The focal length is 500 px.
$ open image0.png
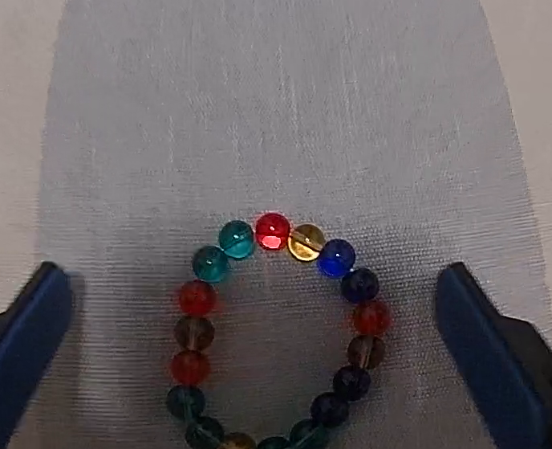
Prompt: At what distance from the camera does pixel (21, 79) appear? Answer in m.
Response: 0.135 m

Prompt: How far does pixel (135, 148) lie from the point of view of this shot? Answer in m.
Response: 0.134 m

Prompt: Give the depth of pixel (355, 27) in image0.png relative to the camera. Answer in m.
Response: 0.149 m

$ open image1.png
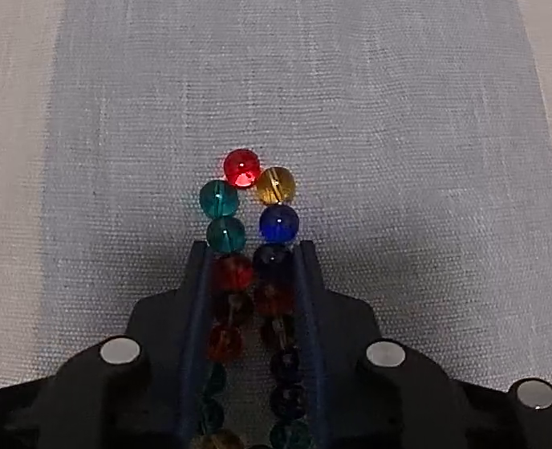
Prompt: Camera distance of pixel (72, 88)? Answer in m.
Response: 0.124 m

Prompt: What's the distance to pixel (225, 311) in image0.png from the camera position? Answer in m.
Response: 0.126 m

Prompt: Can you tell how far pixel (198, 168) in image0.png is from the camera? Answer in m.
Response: 0.134 m

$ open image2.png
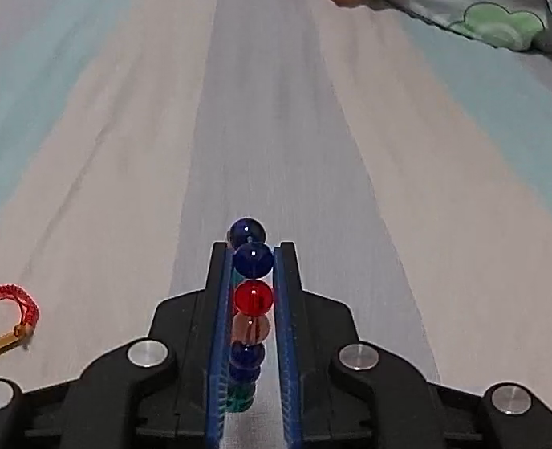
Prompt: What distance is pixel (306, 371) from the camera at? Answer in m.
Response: 0.077 m

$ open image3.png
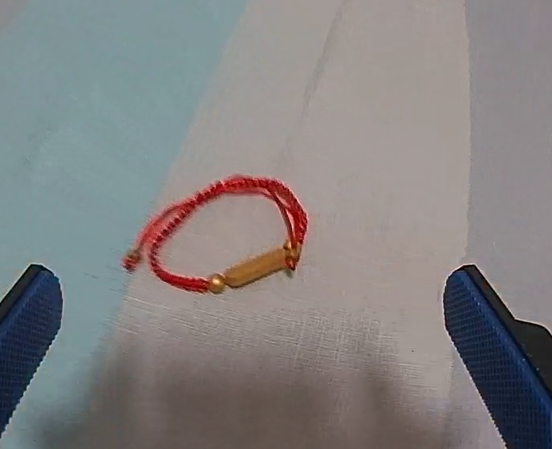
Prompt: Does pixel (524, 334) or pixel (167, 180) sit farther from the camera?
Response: pixel (167, 180)

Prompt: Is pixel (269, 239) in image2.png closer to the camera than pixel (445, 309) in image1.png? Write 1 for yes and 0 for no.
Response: 0

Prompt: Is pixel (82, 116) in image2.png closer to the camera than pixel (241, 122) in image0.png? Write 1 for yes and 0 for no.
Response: 0

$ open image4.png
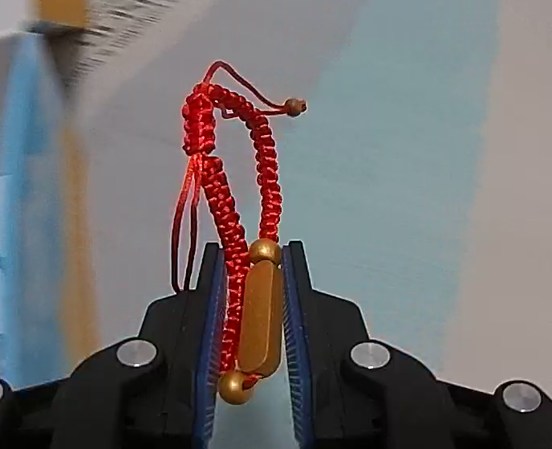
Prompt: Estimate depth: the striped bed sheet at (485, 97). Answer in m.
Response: 0.398 m

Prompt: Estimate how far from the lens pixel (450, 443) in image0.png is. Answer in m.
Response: 0.122 m

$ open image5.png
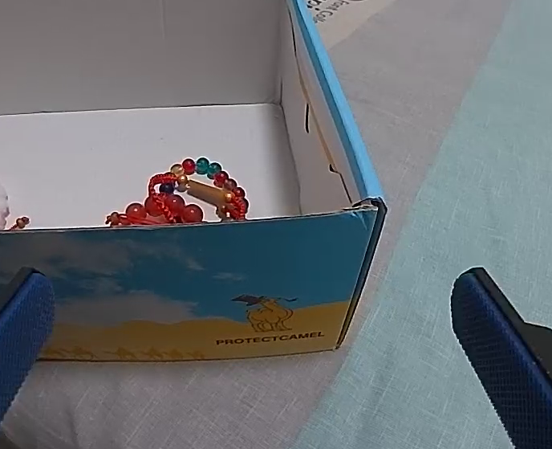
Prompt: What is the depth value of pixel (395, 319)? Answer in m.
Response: 0.277 m

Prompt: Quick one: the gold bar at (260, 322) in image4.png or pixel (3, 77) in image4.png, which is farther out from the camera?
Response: pixel (3, 77) in image4.png

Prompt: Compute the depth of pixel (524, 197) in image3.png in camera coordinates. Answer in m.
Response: 0.244 m

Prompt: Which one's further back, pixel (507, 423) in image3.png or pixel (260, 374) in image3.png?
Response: pixel (260, 374) in image3.png

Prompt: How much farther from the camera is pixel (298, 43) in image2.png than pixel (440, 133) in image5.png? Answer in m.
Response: 0.208 m

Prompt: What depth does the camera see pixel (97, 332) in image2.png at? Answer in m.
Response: 0.267 m

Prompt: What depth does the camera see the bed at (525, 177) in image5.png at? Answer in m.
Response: 0.360 m

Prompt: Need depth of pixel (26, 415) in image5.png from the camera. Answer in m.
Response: 0.247 m

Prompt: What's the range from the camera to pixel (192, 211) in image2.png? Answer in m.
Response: 0.353 m

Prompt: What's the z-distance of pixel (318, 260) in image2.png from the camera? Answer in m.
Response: 0.322 m

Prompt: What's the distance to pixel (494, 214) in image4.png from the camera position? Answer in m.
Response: 0.325 m

